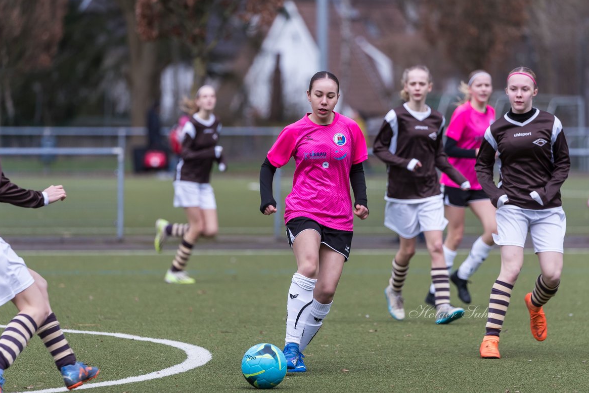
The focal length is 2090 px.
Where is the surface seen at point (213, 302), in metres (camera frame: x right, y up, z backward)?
(-0.79, -1.04, -20.37)

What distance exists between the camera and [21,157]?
3537 cm

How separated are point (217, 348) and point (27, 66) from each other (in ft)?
168

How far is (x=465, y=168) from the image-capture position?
1988 centimetres

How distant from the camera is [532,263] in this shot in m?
27.8

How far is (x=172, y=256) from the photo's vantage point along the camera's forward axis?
97.6 feet

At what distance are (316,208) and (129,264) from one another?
45.6ft

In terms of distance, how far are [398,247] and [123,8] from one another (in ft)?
150

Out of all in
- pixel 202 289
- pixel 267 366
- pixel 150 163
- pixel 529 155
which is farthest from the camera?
pixel 150 163

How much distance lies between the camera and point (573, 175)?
3036cm

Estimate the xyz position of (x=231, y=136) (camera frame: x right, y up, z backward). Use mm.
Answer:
(-1419, 1351, -46846)

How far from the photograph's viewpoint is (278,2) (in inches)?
1407

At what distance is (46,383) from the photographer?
1253 cm

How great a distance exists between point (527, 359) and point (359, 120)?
5416 centimetres

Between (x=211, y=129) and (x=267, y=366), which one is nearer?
(x=267, y=366)

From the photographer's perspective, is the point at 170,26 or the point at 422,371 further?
the point at 170,26

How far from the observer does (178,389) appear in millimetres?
12252

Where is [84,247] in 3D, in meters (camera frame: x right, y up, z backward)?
(-3.21, -0.77, -31.91)

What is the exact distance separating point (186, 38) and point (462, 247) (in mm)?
7375

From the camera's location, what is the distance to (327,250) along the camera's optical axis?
538 inches

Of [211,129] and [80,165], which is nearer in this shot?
[211,129]

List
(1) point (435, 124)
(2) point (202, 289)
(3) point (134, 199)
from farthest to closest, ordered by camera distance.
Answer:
(3) point (134, 199), (2) point (202, 289), (1) point (435, 124)

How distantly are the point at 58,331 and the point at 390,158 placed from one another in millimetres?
6356
